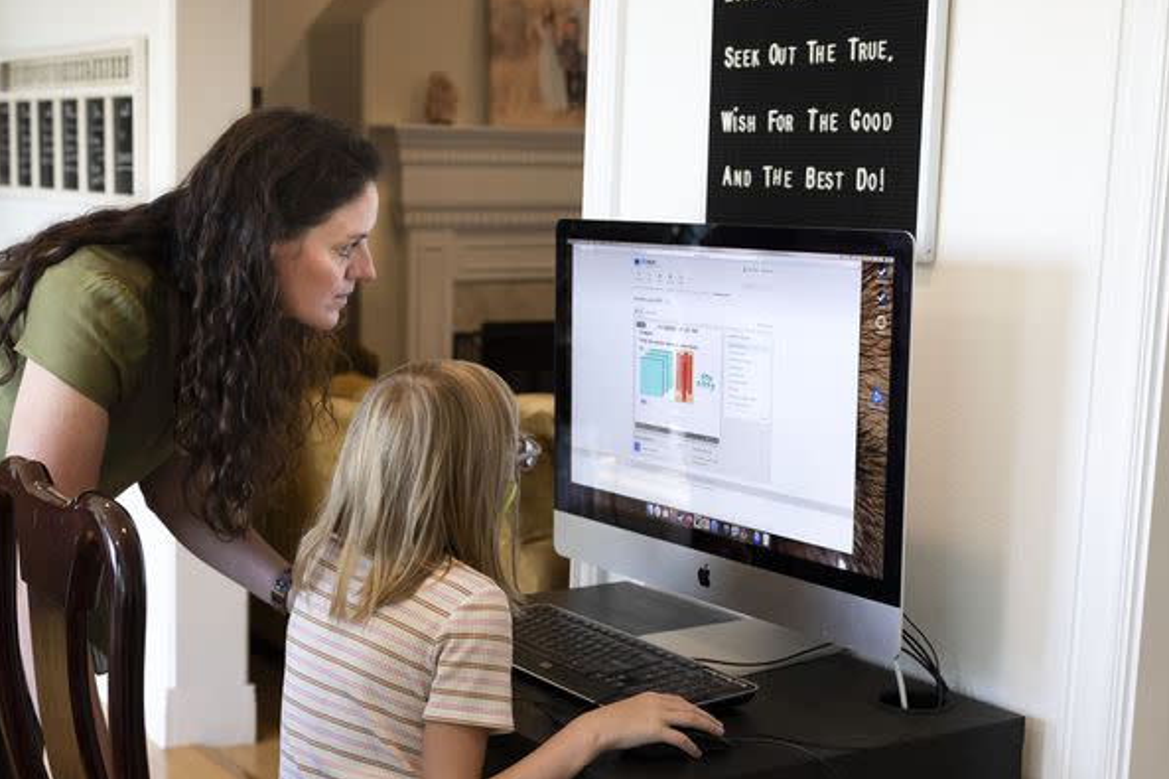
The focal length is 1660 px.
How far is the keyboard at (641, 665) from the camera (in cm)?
188.0
